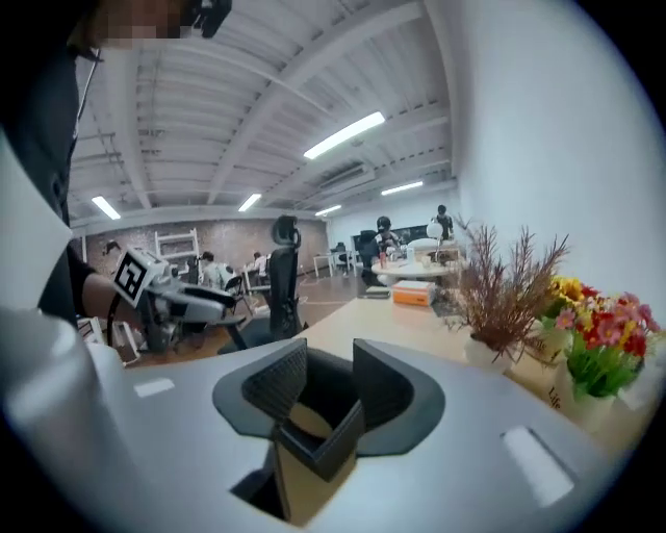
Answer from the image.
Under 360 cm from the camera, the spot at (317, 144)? Yes.
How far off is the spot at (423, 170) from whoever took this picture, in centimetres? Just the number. 395.2
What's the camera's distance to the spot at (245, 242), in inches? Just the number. 184.6
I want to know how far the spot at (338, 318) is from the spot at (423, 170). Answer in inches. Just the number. 208.1
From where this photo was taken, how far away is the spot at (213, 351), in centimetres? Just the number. 147.5
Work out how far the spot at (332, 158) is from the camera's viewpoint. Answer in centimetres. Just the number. 298.8
